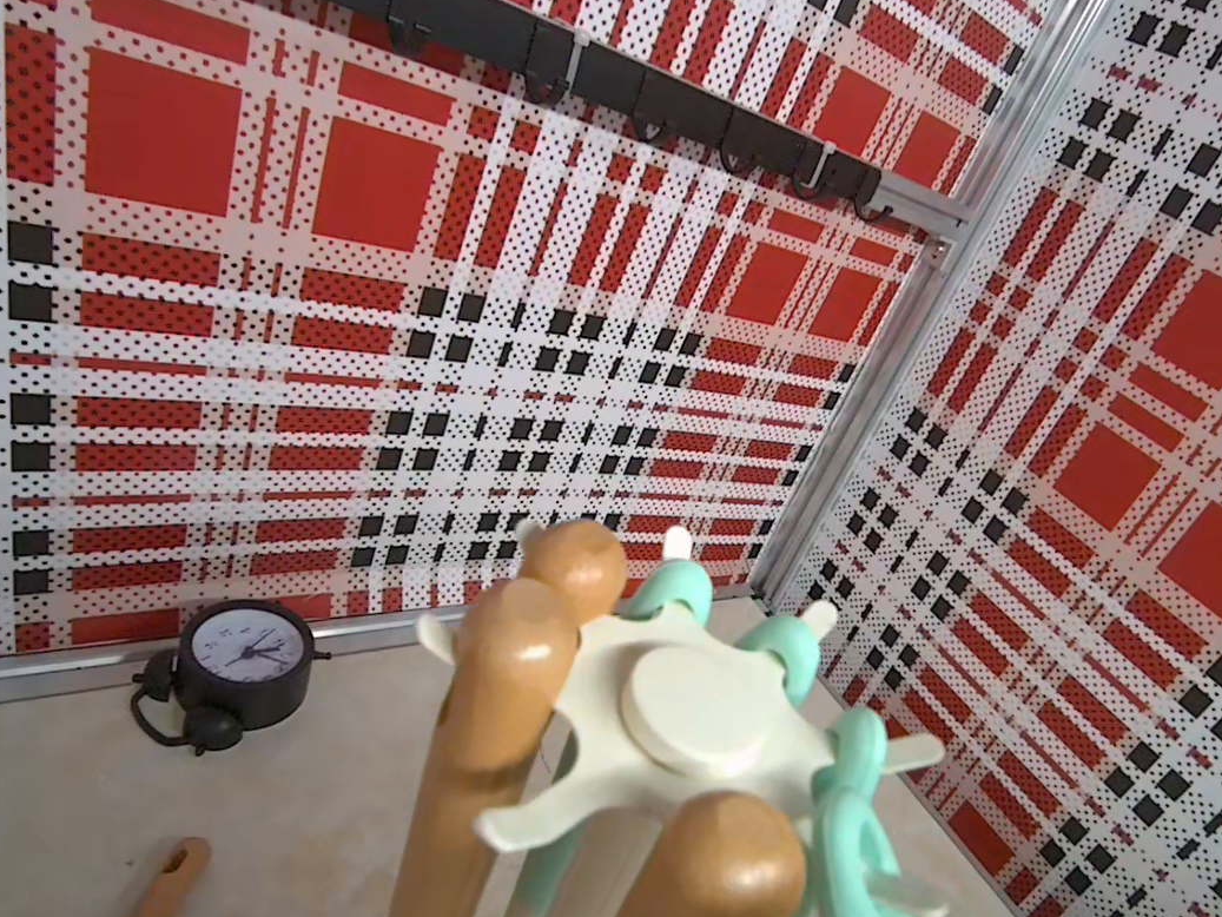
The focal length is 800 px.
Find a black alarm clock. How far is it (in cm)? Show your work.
Position in the image: (238, 672)
Edges: (193, 618), (251, 728)
Size in pixels = sqrt((251 - 193)^2 + (728 - 618)^2) = 124 px
True size: about 8.6 cm
Depth = focal length * true size / size in pixels = 800 * 8.6 / 124 = 55.5 cm
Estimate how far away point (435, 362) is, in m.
0.611
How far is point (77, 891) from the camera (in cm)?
44.5
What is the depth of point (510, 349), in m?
0.639
